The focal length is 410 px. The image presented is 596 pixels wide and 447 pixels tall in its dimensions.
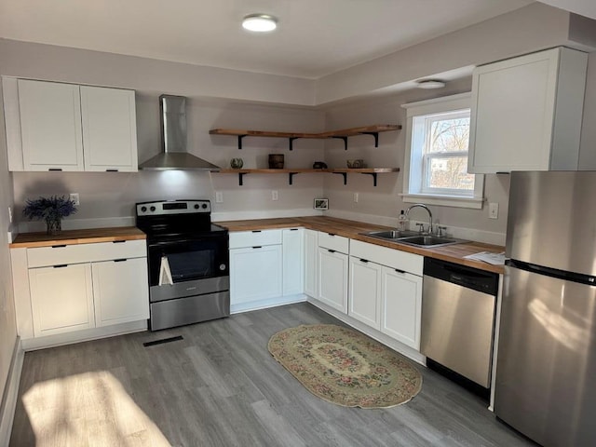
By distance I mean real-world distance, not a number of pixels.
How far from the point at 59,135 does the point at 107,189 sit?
0.67 metres

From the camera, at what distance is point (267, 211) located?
4.68 meters

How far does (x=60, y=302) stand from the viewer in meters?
3.20

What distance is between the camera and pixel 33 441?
2146mm

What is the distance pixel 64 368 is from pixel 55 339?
45 centimetres

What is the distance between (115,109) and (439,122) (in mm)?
2796

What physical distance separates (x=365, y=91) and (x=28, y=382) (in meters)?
3.45

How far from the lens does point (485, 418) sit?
2381mm

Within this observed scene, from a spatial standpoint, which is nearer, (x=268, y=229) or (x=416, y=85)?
(x=416, y=85)

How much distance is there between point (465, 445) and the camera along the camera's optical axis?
2.15 metres

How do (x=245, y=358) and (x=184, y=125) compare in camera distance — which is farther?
(x=184, y=125)

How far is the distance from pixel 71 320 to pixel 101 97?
185 centimetres

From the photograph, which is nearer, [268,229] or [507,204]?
[507,204]

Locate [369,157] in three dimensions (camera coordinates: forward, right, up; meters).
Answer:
(4.28, 0.75, 0.69)

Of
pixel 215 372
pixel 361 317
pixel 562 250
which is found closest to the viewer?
pixel 562 250

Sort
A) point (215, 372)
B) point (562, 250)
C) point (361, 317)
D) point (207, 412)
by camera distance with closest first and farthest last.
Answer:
point (562, 250) → point (207, 412) → point (215, 372) → point (361, 317)

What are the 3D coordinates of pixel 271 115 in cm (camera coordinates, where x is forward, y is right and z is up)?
(462, -30, 123)

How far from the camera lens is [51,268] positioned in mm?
3139

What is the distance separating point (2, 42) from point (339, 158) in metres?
3.24

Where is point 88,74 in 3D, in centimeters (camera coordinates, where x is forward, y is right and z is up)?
(335, -172, 122)

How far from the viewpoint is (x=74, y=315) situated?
3.26 m

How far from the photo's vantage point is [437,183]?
11.9 feet

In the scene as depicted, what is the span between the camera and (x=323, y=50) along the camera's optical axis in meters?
3.35
